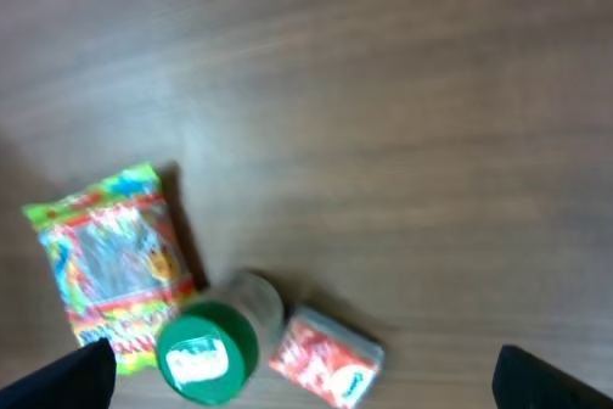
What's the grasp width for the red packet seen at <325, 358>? 7.0 cm wide.
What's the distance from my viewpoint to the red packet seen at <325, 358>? Roughly 28.5 cm from the viewpoint.
